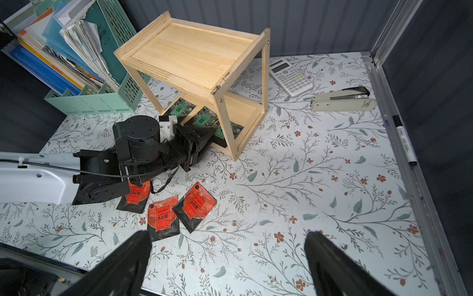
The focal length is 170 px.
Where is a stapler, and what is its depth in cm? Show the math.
Location: (350, 99)
Edges: (344, 89), (344, 111)
Apparent size = 111 - 89 = 22 px
Real size: about 5.9 cm
Depth = focal length * real size / apparent size = 170 * 5.9 / 22 = 45.6 cm
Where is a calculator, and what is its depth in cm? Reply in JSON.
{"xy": [293, 81], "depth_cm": 53.5}
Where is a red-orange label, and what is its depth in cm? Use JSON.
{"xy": [196, 202], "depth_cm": 41.0}
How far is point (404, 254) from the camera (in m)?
0.301
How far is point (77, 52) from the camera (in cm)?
45.0
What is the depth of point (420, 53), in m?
0.384
